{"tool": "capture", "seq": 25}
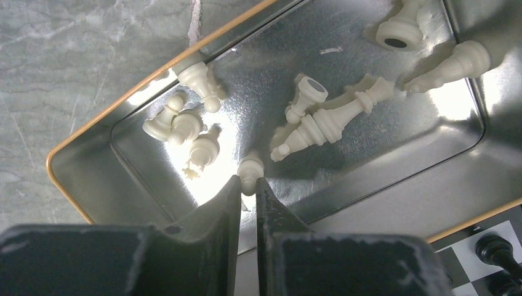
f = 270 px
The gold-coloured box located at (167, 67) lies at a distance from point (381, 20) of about 0.101 metres.
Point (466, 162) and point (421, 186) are 0.026 metres apart.
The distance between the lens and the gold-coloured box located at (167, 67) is 0.110 metres.
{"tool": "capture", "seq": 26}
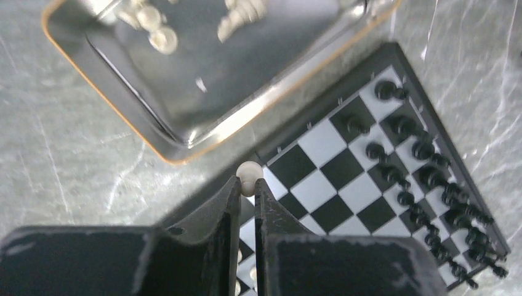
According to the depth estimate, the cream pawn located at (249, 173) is 0.144 metres from the camera.
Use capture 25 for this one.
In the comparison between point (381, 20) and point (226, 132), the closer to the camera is point (381, 20).
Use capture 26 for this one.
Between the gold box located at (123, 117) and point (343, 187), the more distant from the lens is point (343, 187).
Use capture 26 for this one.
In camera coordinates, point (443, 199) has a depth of 0.254 metres.
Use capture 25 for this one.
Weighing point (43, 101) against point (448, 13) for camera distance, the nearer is point (448, 13).
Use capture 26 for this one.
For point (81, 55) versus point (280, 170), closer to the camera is point (81, 55).
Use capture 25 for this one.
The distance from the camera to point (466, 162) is 0.145 metres.
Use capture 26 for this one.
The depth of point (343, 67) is 0.221 metres.
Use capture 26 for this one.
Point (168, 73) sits 0.208 metres from the camera.
